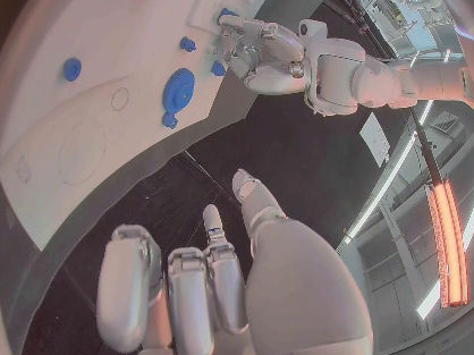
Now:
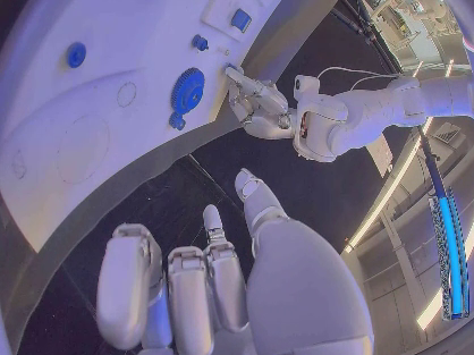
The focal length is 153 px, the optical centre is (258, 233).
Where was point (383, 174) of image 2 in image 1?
[380, 164]
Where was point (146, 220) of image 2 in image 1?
[145, 218]
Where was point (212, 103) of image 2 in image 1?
[203, 101]
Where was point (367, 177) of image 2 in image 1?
[365, 167]
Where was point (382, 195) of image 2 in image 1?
[381, 186]
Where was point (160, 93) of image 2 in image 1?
[152, 95]
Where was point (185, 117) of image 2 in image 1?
[177, 115]
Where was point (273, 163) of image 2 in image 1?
[269, 157]
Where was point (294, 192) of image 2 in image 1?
[291, 184]
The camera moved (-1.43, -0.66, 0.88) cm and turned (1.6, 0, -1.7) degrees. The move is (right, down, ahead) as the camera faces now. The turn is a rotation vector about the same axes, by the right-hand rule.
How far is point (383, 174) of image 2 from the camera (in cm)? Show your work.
Same point in image 1: (380, 164)
Lens distortion: too large to triangulate
Depth ≈ 99.3 cm
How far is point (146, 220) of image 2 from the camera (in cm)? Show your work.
Same point in image 1: (145, 218)
Lens distortion: too large to triangulate
Depth ≈ 56.8 cm
